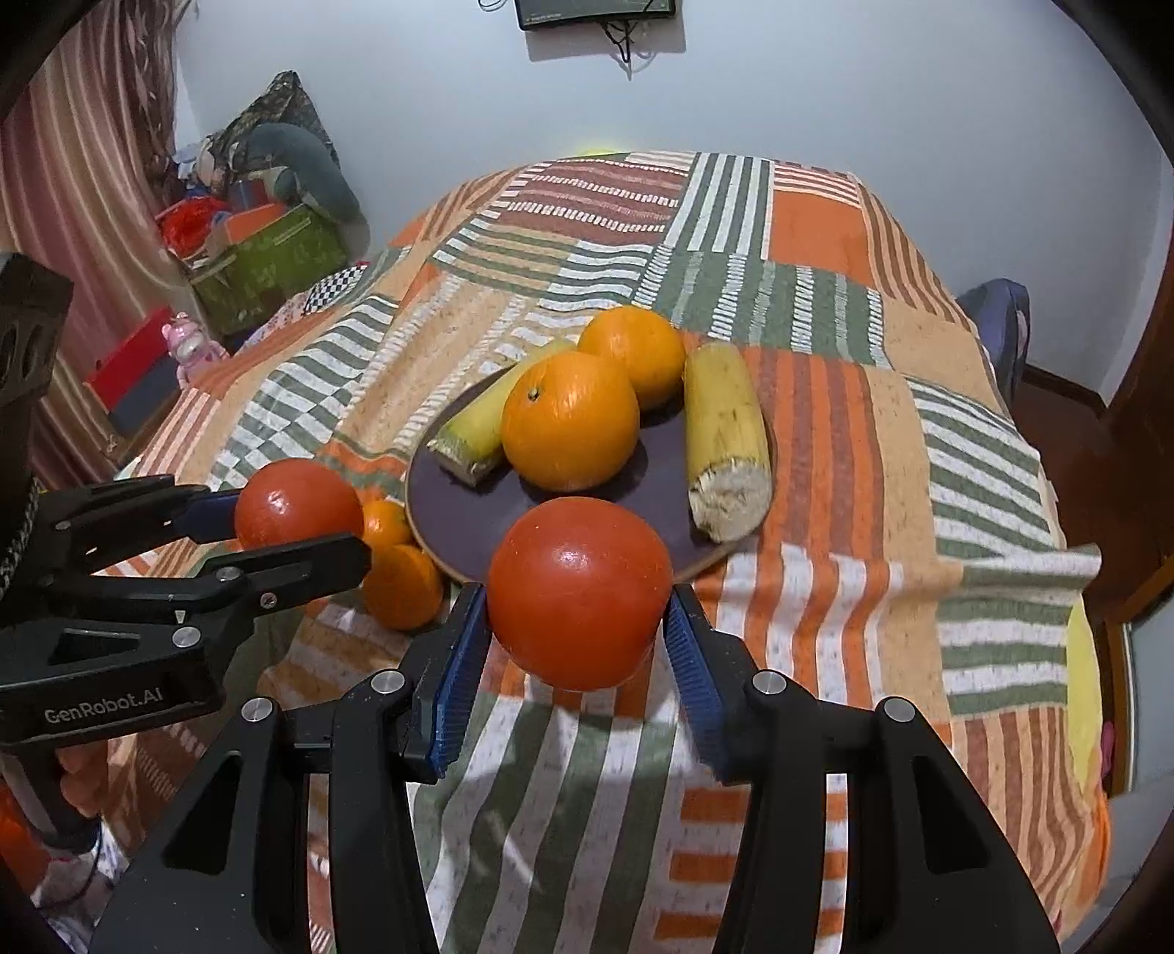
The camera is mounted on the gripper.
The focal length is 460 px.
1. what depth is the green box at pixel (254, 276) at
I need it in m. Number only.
1.030
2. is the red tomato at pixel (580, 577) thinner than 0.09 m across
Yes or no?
Yes.
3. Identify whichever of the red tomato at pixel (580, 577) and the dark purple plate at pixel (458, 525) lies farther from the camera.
dark purple plate
